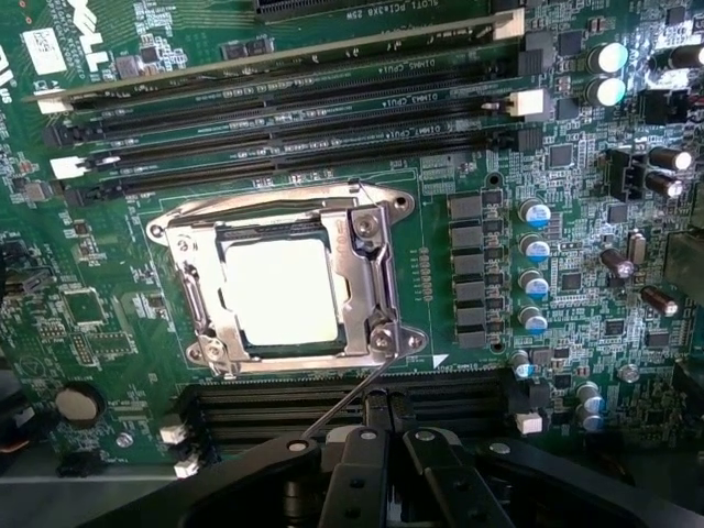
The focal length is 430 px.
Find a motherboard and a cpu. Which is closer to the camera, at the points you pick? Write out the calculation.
Motherboard: at (100, 319), depth ≈ 19.0 cm
Cpu: at (281, 290), depth ≈ 16.5 cm
Comparison: 16.5 < 19.0
Answer: cpu
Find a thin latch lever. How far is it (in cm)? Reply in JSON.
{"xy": [342, 404], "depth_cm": 18.0}
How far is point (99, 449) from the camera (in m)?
0.221
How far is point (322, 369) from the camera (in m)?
0.186
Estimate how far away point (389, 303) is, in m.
0.165
